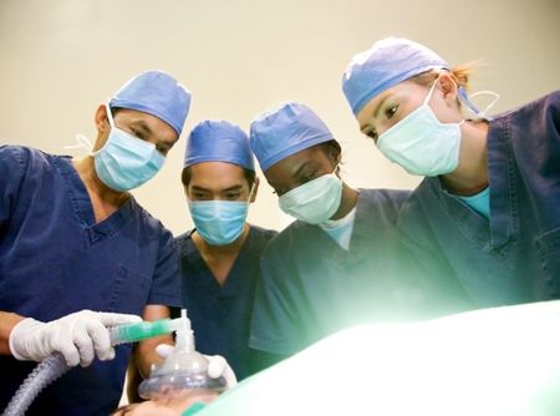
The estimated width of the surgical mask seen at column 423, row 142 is 0.18 m.
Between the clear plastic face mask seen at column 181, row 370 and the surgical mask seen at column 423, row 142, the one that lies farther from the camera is the surgical mask.
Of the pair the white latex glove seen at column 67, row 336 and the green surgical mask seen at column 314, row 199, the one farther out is the green surgical mask.
